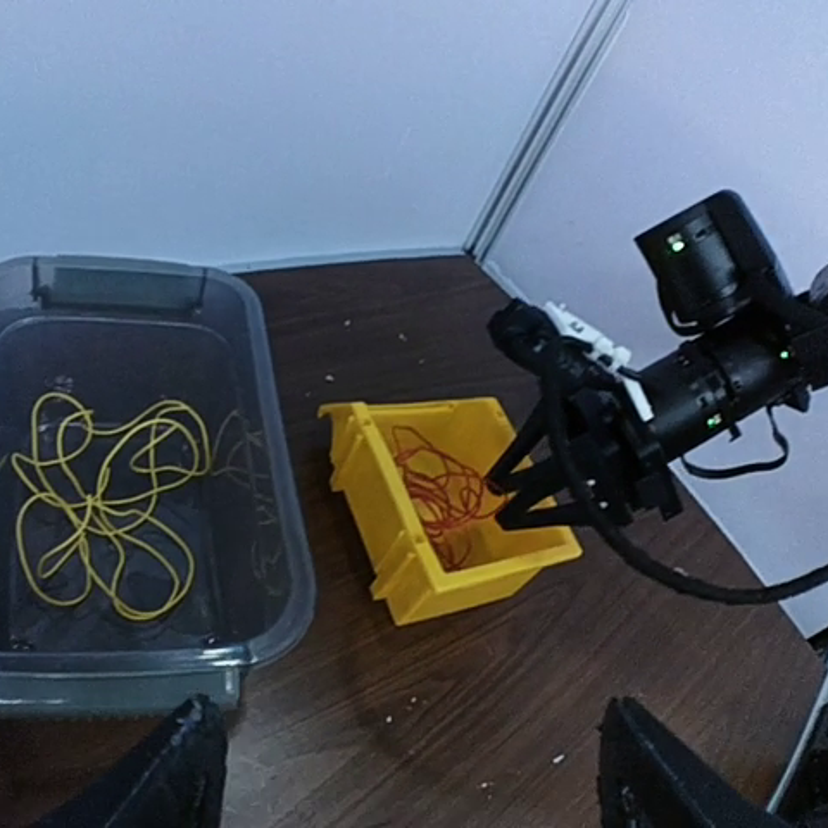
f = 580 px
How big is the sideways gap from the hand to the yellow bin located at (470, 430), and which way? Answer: Looks like 46 mm to the right.
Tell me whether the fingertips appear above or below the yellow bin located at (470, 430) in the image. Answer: In the image, the fingertips are below the yellow bin located at (470, 430).
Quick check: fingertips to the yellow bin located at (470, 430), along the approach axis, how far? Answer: Approx. 355 mm.
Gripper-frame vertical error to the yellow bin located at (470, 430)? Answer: It's 102 mm down in the gripper's frame.
